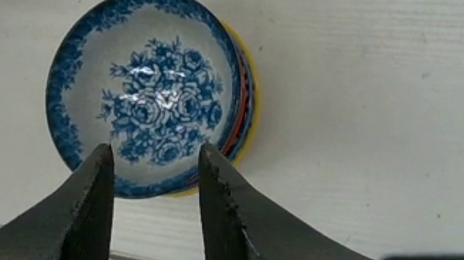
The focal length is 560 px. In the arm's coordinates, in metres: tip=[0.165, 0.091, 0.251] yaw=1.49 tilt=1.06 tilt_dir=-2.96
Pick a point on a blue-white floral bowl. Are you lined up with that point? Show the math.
Blue-white floral bowl: pixel (148, 91)
Where the gripper would land if lowered straight down: (316, 143)
Error right in the picture ≈ -0.090 m
Error up in the picture ≈ 0.032 m
Picture right, in the arm's axes = (cos(yaw), sin(yaw)) = (cos(1.49), sin(1.49)) = (0.081, 0.997)
Picture up, in the arm's axes = (-sin(yaw), cos(yaw)) = (-0.997, 0.081)
Move = error right × picture right + error up × picture up = -0.090 × (0.081, 0.997) + 0.032 × (-0.997, 0.081) = (-0.039, -0.087) m
Goal = tip + move = (0.165, 0.091) + (-0.039, -0.087) = (0.126, 0.004) m
Distance to move = √((-0.039)² + (-0.087)²) = 0.095 m
Lined up (within 0.02 m)? 0.095 ≥ 0.02, so no
